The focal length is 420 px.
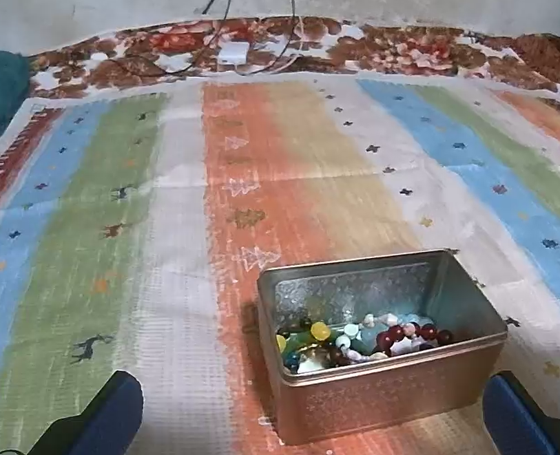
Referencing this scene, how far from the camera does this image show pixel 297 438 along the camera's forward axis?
23.3 cm

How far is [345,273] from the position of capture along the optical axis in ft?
0.952

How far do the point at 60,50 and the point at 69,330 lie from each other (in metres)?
1.007

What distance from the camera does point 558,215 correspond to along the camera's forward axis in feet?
1.524

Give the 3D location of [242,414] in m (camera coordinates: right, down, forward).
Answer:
(-0.026, 0.120, 0.254)

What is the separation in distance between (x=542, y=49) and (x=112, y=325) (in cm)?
138.7

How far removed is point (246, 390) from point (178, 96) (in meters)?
0.644

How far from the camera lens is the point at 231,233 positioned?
1.389ft

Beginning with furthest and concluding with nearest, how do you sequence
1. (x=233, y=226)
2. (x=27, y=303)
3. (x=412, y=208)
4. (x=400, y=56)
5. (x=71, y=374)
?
1. (x=400, y=56)
2. (x=412, y=208)
3. (x=233, y=226)
4. (x=27, y=303)
5. (x=71, y=374)

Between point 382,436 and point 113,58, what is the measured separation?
106.0 centimetres

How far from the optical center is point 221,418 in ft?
0.823

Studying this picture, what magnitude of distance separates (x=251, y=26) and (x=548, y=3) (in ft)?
3.415

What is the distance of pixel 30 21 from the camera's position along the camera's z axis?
38.69 inches

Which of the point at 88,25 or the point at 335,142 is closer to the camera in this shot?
the point at 335,142

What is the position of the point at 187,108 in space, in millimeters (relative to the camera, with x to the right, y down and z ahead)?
(-165, -212, 719)

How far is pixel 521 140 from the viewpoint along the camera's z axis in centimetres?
66.5

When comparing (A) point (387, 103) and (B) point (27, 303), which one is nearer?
(B) point (27, 303)

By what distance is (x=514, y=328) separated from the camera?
304mm

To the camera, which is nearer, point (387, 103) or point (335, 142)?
point (335, 142)

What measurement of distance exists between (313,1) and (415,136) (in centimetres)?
70.5

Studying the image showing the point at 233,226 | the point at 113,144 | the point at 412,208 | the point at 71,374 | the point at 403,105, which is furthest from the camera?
the point at 403,105

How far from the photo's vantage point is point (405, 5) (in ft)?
3.700

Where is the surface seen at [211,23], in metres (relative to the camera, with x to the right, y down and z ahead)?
(-0.200, -0.575, 1.083)
